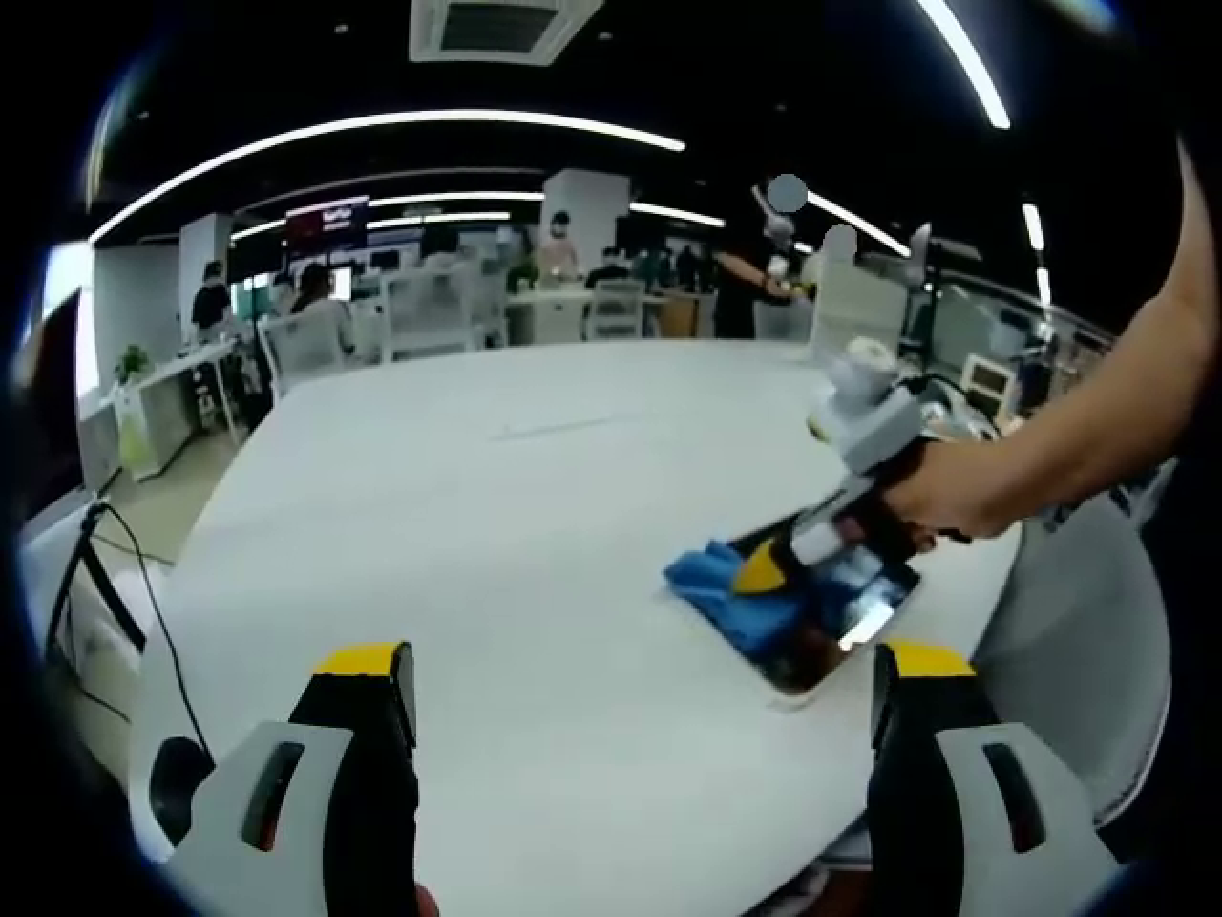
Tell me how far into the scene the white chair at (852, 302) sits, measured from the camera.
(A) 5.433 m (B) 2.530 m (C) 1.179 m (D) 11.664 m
C
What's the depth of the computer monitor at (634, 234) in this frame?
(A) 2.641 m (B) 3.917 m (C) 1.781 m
B
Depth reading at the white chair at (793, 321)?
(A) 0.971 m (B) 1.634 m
B
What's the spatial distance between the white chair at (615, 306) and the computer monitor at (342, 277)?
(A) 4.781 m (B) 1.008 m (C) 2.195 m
C
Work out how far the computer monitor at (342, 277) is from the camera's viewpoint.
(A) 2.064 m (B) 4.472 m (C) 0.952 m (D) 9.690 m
A
